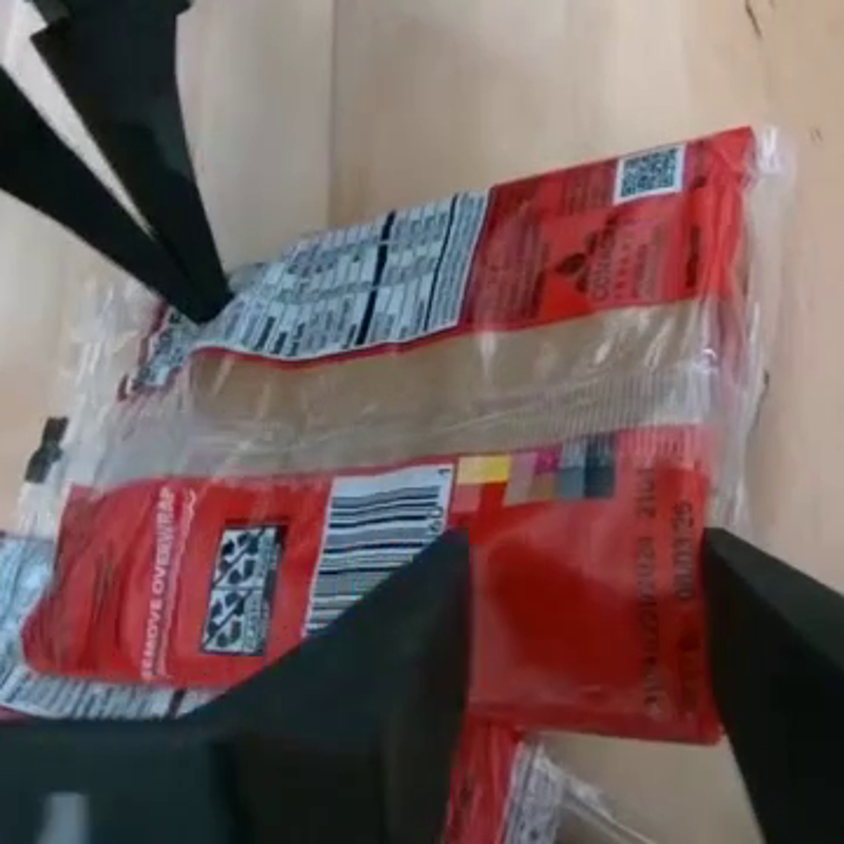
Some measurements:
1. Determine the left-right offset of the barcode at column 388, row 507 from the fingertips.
Left 1.4 in.
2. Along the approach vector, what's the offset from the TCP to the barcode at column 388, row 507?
Roughly 1.2 in.
